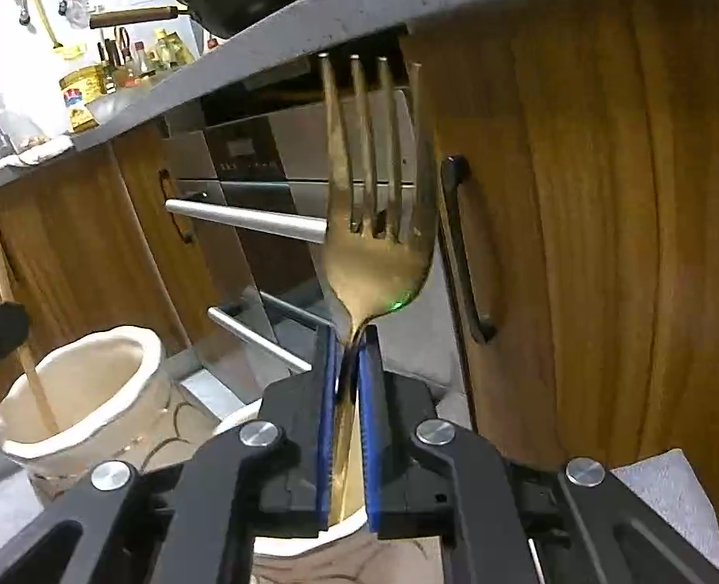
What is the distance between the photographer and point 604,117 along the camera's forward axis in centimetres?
22.2

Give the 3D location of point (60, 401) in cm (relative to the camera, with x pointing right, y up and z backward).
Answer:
(-13.2, -5.3, -17.8)

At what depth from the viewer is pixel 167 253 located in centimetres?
106.9

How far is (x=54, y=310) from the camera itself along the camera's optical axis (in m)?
1.07

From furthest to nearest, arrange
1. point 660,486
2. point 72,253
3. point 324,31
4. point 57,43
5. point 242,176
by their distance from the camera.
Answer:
point 57,43 > point 72,253 > point 242,176 > point 324,31 > point 660,486

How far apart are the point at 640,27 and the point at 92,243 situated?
126.3 centimetres

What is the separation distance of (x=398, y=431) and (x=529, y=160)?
0.776 ft

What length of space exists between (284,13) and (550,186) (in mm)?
242

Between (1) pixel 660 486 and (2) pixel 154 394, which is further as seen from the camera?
(1) pixel 660 486

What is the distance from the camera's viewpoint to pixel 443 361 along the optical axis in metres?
0.45

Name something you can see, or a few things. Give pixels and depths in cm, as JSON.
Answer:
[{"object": "gold fork", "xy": [379, 213], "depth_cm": 13.7}, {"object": "grey cloth", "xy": [679, 500], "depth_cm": 19.4}]

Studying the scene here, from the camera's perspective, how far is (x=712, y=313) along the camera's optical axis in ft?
0.73

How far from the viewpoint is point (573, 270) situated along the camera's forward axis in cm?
29.0

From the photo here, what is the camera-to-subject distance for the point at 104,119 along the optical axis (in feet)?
3.89

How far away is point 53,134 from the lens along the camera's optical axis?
1.33 metres

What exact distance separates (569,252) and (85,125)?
1481 mm

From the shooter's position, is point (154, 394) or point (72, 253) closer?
point (154, 394)

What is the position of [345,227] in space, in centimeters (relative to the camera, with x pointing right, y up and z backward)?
(-0.4, 1.9, -13.9)
